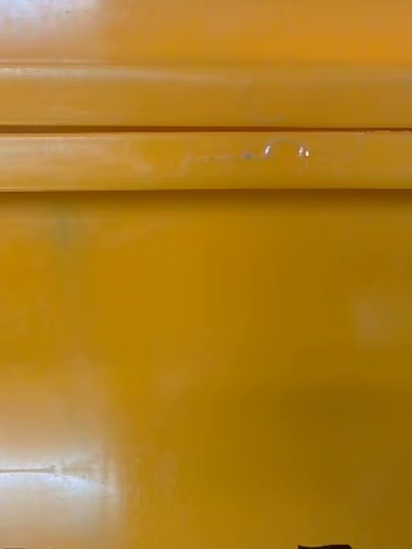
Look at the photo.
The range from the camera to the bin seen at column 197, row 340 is 23.0 cm.
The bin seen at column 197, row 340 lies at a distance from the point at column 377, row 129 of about 11.7 cm.
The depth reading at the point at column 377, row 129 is 14.7 cm.
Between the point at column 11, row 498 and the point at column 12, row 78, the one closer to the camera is the point at column 12, row 78.
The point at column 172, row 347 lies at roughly 23.0 cm from the camera.
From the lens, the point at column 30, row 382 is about 23.0 cm away.
